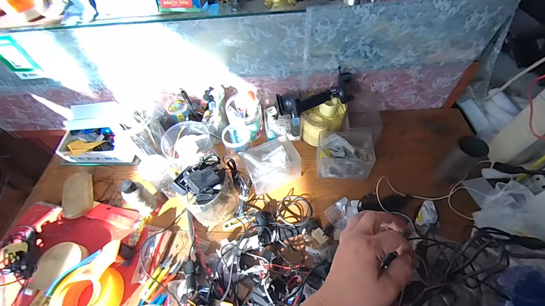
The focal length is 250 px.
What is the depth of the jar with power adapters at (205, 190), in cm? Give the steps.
Edges: (190, 165), (225, 222)
Physical span ≈ 15.7 cm
Span in the image = √((225 - 190)² + (222 - 165)²) = 67 px
Distance from the camera = focal length × physical span / span in the image = 250 × 15.7 / 67 = 58.6 cm
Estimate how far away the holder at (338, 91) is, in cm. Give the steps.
Edges: (277, 110), (353, 75)
Physical span ≈ 22.3 cm
Span in the image = √((353 - 277)² + (110 - 75)²) = 84 px
Distance from the camera = focal length × physical span / span in the image = 250 × 22.3 / 84 = 66.4 cm
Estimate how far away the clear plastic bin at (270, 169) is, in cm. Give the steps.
Edges: (248, 175), (299, 153)
Physical span ≈ 14.7 cm
Span in the image = √((299 - 248)² + (175 - 153)²) = 56 px
Distance from the camera = focal length × physical span / span in the image = 250 × 14.7 / 56 = 65.6 cm
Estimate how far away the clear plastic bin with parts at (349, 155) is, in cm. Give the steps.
Edges: (316, 156), (376, 156)
Physical span ≈ 15.8 cm
Span in the image = 376 - 316 = 60 px
Distance from the camera = focal length × physical span / span in the image = 250 × 15.8 / 60 = 65.8 cm
